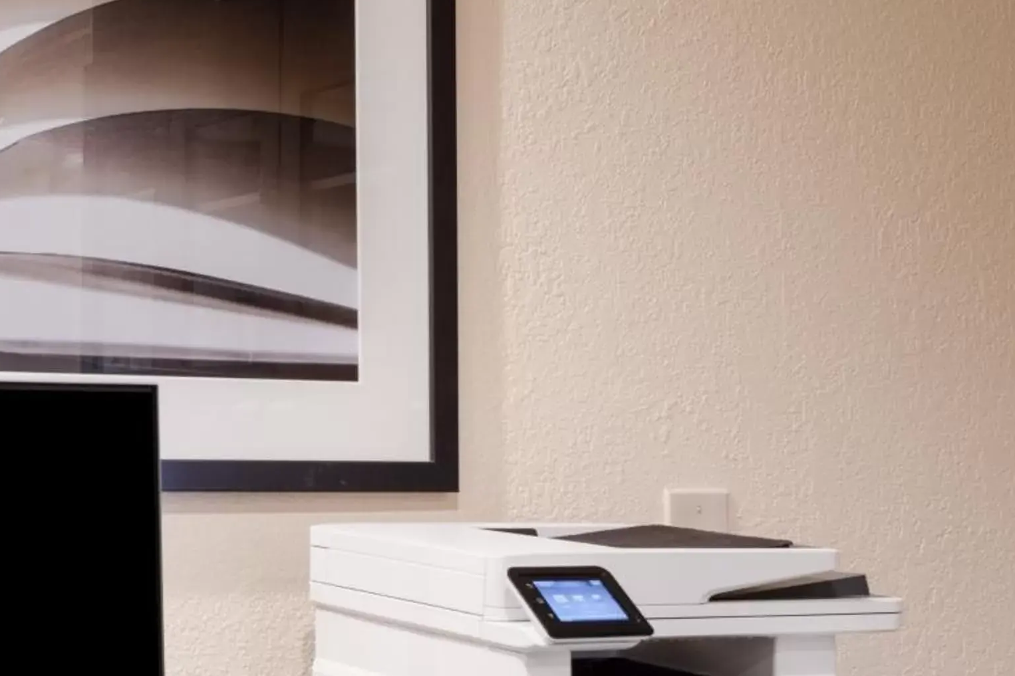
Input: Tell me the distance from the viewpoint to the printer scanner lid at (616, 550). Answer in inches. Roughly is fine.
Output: 80 in.
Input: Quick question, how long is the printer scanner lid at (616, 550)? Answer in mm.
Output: I make the printer scanner lid at (616, 550) about 442 mm.
